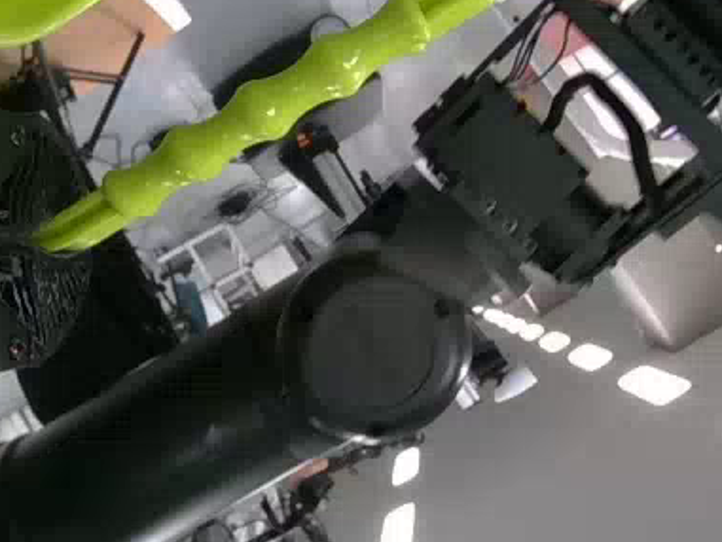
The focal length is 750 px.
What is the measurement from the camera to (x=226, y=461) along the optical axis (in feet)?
0.904

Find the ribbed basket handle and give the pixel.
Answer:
(362, 48)

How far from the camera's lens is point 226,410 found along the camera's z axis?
0.273 meters

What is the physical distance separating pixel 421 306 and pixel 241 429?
0.080 meters

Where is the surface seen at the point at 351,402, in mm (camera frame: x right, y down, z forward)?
(-3, 46, 266)

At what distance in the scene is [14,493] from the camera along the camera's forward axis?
27.9cm

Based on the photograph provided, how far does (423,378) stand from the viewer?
273 mm

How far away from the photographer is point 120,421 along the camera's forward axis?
0.279 metres

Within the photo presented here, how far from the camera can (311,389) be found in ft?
0.871

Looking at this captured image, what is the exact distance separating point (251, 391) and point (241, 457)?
0.025m

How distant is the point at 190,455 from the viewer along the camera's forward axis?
0.273 m

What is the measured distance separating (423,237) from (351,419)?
83 mm

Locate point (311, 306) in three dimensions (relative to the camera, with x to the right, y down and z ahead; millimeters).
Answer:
(-18, 13, 271)

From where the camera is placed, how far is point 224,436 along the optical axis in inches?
10.76
